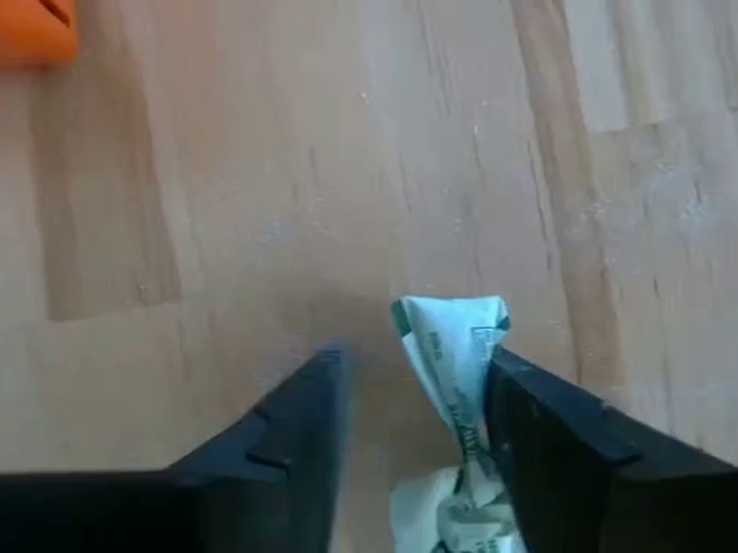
From this vantage point, how far off is the surface at (517, 392)? Use inches.

~3.3 inches.

distance from the surface at (689, 383) to the surface at (482, 332)? Use inches.

~1.9 inches.

Is the surface at (517, 231) less than 2 inches from the camera?

No.

Depth of the surface at (486, 281) from the viewer? Use inches.

~3.9 inches.

Give me the range from the camera to the surface at (91, 364). Use inches.

~4.1 inches.

